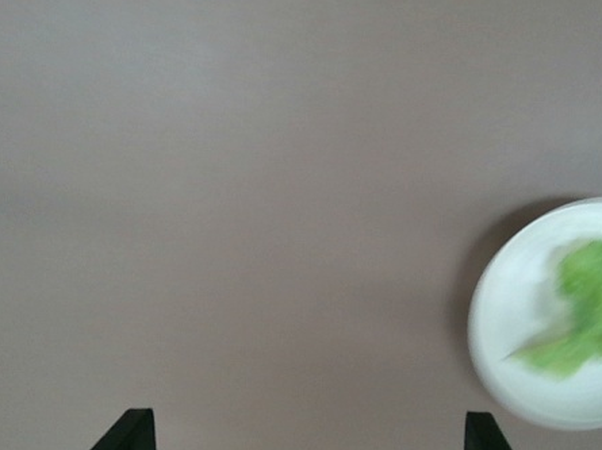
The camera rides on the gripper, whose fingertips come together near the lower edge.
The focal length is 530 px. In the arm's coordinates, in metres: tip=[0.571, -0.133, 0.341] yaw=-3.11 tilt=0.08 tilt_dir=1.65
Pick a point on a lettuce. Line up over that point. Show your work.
Lettuce: pixel (599, 302)
Where the gripper would land: (330, 245)
Gap right in the picture ≈ 0.259 m
Gap up in the picture ≈ -0.059 m
Picture right, in the arm's axes = (cos(yaw), sin(yaw)) = (cos(-3.11), sin(-3.11)) = (-1.000, -0.032)
Picture up, in the arm's axes = (-sin(yaw), cos(yaw)) = (0.032, -1.000)
Move = gap right * picture right + gap up * picture up = 0.259 * (-1.000, -0.032) + (-0.059) * (0.032, -1.000) = (-0.261, 0.051) m
Target = tip + move = (0.571, -0.133) + (-0.261, 0.051) = (0.310, -0.082) m
Length of the move = sqrt((-0.261)^2 + 0.051^2) = 0.266 m
Lined up to begin with (within 0.02 m)? 0.266 >= 0.02, so no
